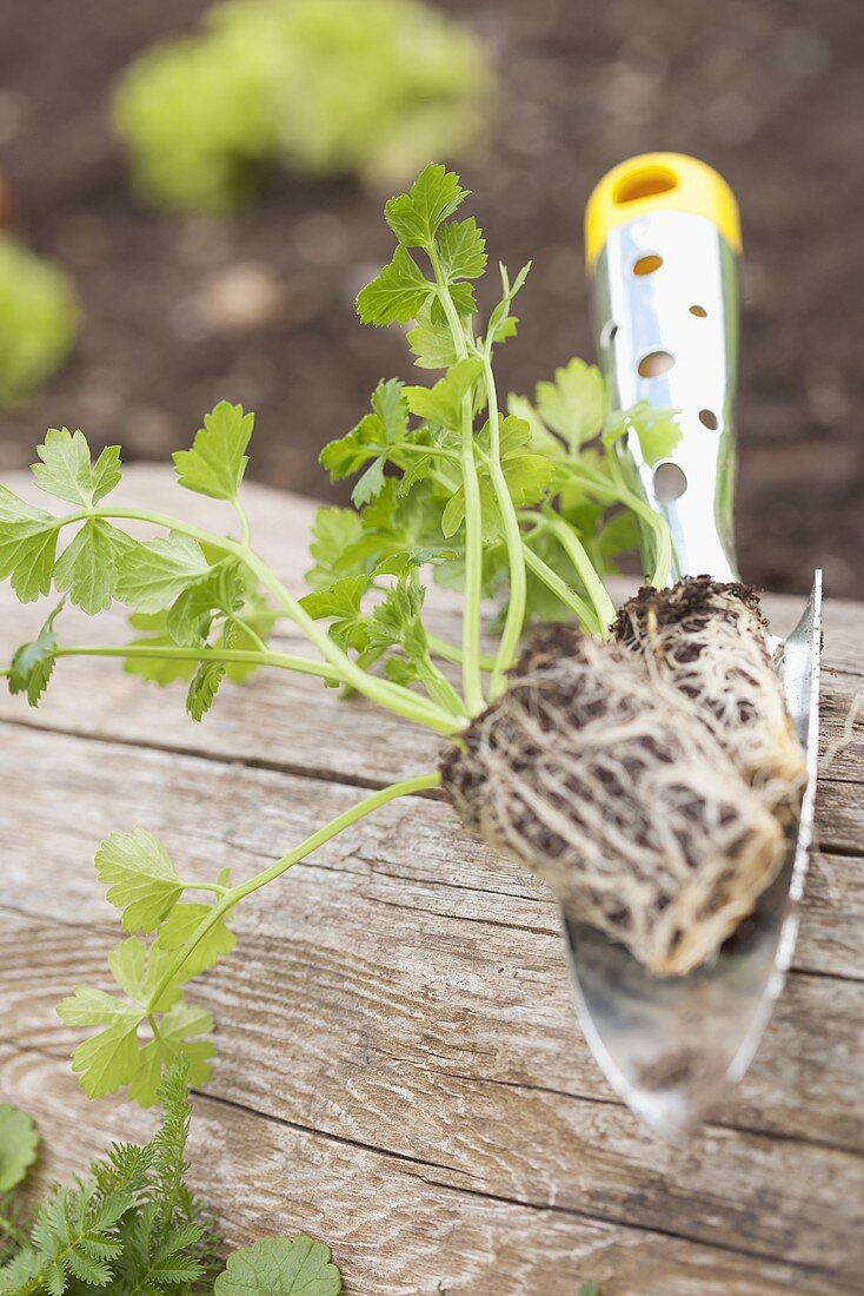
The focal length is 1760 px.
For my lab report, what is the width of the clump of soil at (616, 800)?
a) 1 in b) 2 in c) 3 in
-> b) 2 in
how long is the thing, the pale green stem at (471, 518)
Roughly is fine.
-> 4 in
What is the distance between the camera and the clump of soil at (616, 800)?
a) 14 in b) 7 in c) 5 in d) 10 in
-> a) 14 in
What's the depth to the pale green stem at (471, 518)?
a) 39 in b) 11 in c) 17 in d) 25 in
-> c) 17 in
